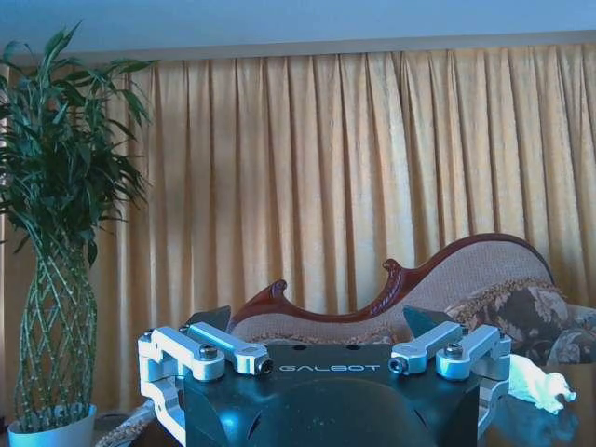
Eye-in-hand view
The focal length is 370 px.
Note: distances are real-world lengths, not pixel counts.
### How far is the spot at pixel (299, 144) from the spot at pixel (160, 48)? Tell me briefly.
Looks like 1.02 meters.

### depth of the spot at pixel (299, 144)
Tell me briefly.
Approximately 2.42 meters.

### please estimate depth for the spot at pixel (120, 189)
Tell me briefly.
Somewhere near 1.98 meters.

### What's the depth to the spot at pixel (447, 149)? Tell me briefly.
Somewhere near 2.44 meters.

